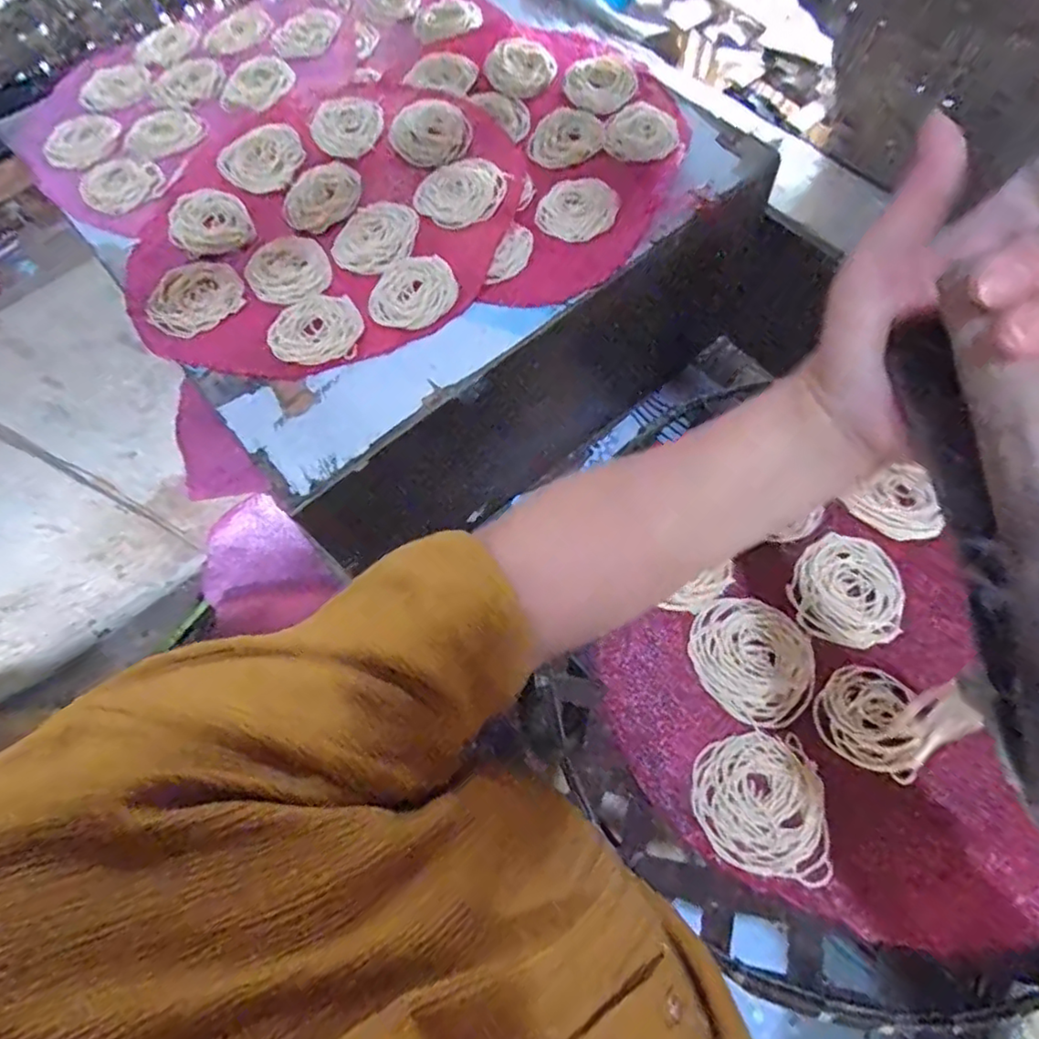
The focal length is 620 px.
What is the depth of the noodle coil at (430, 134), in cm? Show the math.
Opposite edges: (387, 135), (472, 135)
True span ≈ 8.0 cm
Span in the image = 472 - 387 = 85 px
Depth = focal length * true span / span in the image = 620 * 8.0 / 85 = 58.4 cm
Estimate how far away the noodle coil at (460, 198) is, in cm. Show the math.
Opposite edges: (414, 193), (506, 193)
True span ≈ 8.1 cm
Span in the image = 506 - 414 = 92 px
Depth = focal length * true span / span in the image = 620 * 8.1 / 92 = 54.6 cm
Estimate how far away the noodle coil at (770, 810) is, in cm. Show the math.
Opposite edges: (762, 731), (762, 878)
True span ≈ 8.8 cm
Span in the image = 878 - 731 = 147 px
Depth = focal length * true span / span in the image = 620 * 8.8 / 147 = 37.1 cm
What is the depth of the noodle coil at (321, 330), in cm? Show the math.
Opposite edges: (267, 331), (364, 330)
True span ≈ 7.9 cm
Span in the image = sqrt((364 - 267)^2 + (331 - 330)^2) = 97 px
Depth = focal length * true span / span in the image = 620 * 7.9 / 97 = 50.5 cm
